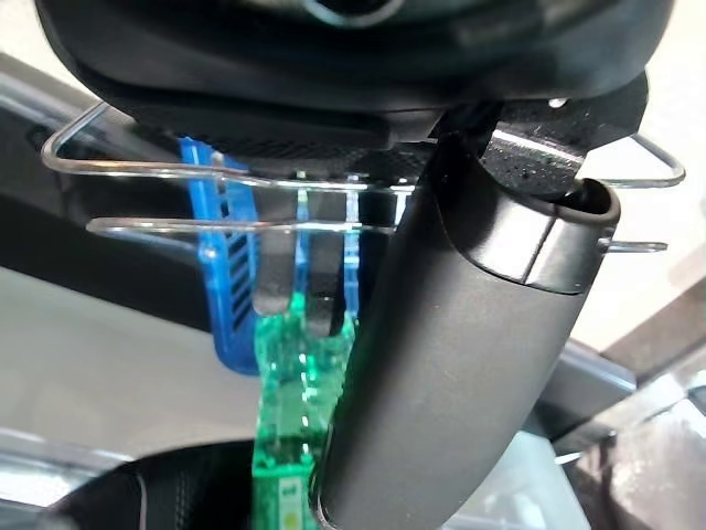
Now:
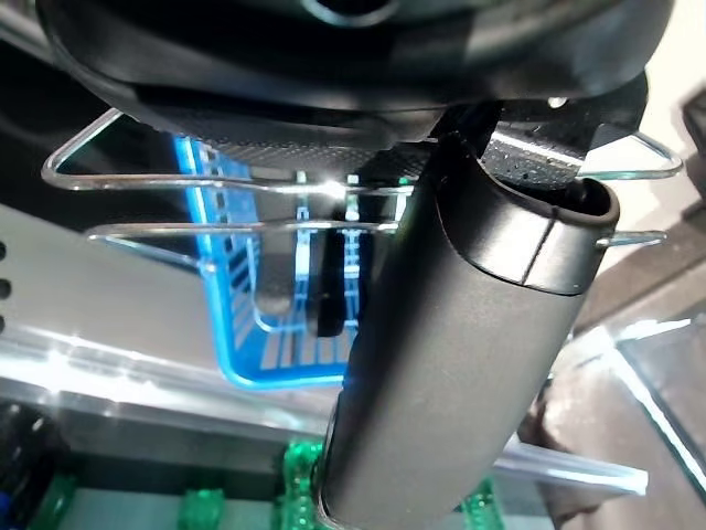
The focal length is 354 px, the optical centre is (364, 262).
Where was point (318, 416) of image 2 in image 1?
hidden
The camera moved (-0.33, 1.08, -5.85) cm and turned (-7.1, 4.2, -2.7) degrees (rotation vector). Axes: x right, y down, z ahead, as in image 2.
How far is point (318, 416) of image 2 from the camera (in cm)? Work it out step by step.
Match in image 1: hidden, so can't triangulate
Depth ≈ 41.4 cm
